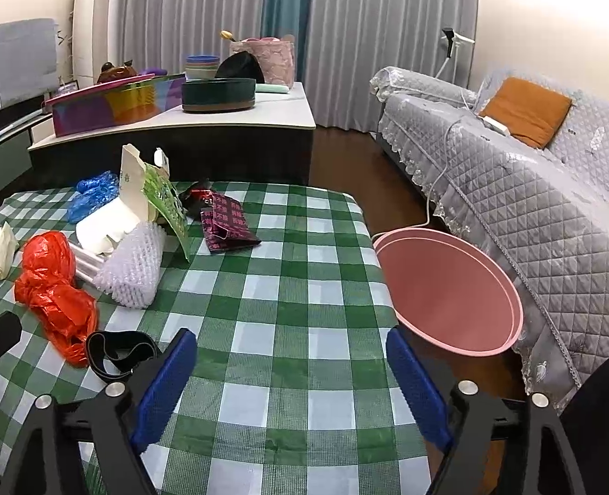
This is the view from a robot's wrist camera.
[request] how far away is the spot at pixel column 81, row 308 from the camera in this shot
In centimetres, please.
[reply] 18.1 cm
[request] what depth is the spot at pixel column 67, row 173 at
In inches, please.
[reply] 15.2 in
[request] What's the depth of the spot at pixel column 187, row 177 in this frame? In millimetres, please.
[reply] 417 mm
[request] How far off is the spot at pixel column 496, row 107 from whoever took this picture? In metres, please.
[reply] 1.113 m
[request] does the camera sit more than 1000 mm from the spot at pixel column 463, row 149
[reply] no
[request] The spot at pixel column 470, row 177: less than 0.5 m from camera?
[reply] no
